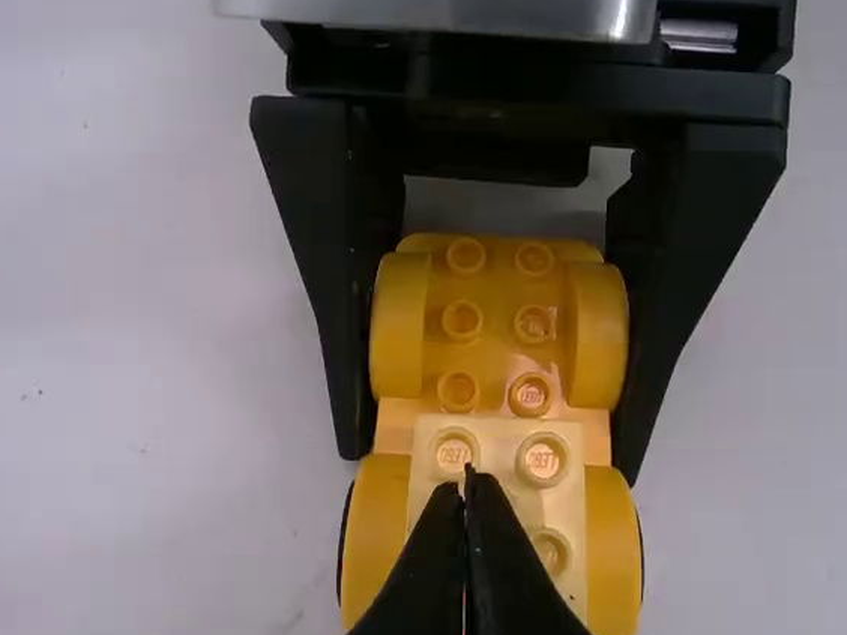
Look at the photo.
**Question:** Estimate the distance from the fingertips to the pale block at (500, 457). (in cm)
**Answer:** Around 1.8 cm, I'd say.

